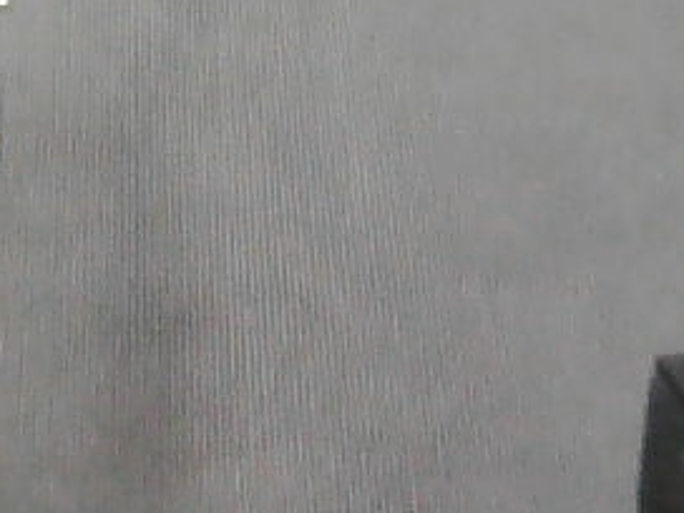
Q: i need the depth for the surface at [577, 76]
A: The surface at [577, 76] sits 46.1 cm from the camera.
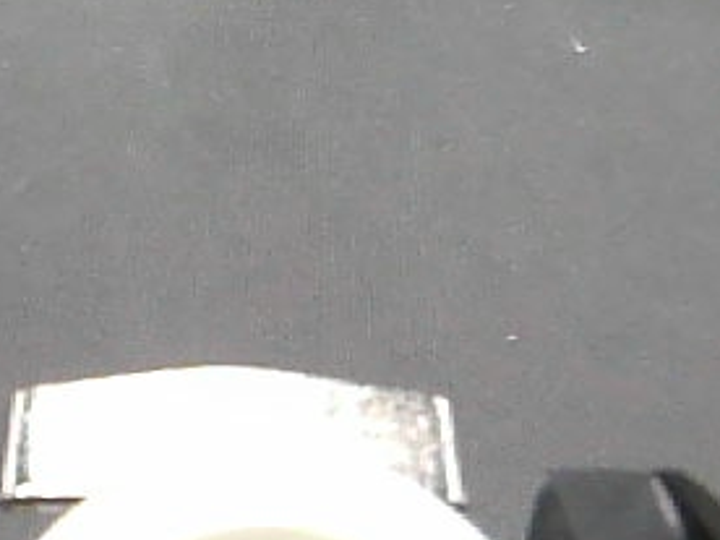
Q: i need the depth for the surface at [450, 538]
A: The surface at [450, 538] sits 9.8 cm from the camera.
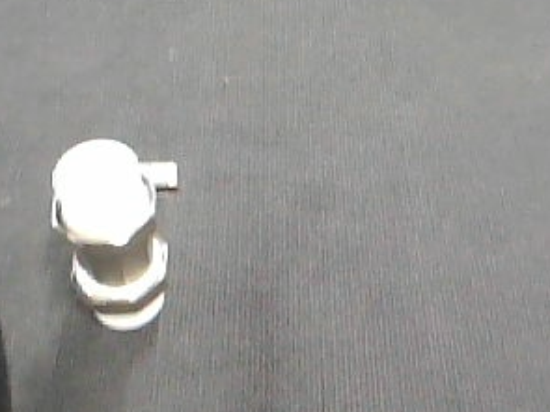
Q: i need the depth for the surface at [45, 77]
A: The surface at [45, 77] sits 51.6 cm from the camera.
